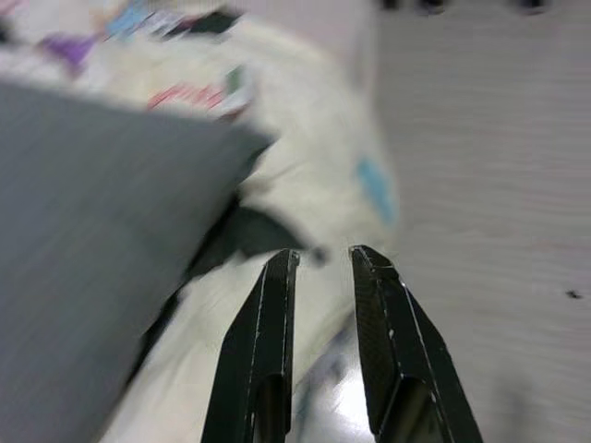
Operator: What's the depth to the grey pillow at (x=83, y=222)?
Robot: Approximately 27.2 centimetres.
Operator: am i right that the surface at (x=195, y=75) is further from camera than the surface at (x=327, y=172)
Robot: Yes.
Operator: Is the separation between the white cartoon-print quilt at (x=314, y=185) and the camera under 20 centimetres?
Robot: No.
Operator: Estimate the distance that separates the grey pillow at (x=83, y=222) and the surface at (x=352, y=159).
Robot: Approximately 32.7 centimetres.
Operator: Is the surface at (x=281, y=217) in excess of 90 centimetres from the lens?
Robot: No.
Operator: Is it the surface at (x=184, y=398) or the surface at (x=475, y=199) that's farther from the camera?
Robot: The surface at (x=475, y=199).
